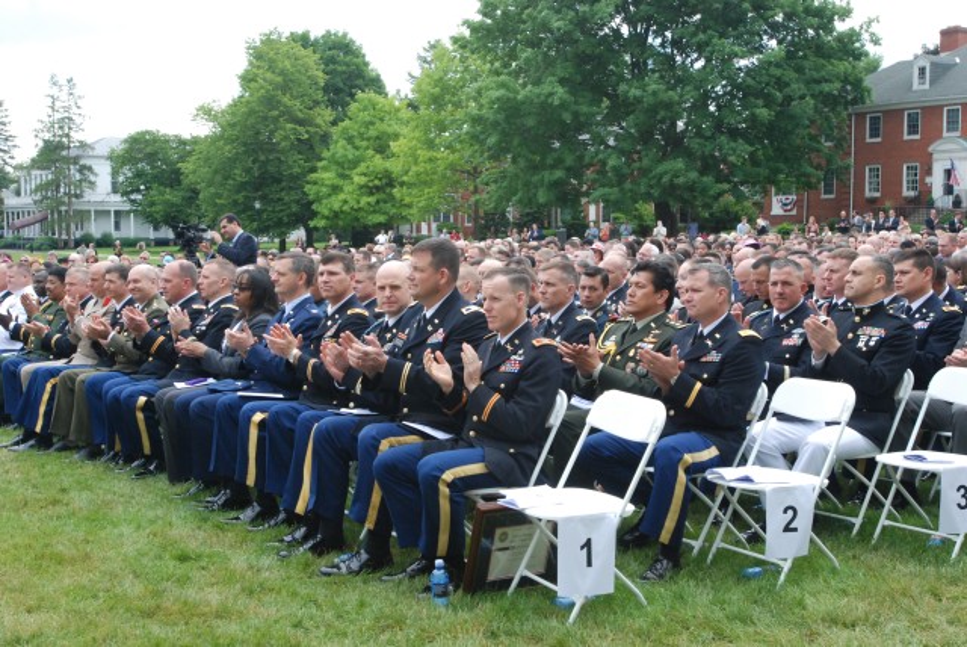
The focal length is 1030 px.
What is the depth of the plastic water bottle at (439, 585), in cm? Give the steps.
Edge pixels: (438, 558), (440, 605)
Actual span ≈ 22.6 cm
Span in pixels = √((440 − 438)² + (605 − 558)²) = 47 px
Distance = focal length × actual span ÷ span in pixels = 1030 × 22.6 ÷ 47 = 495.3 cm
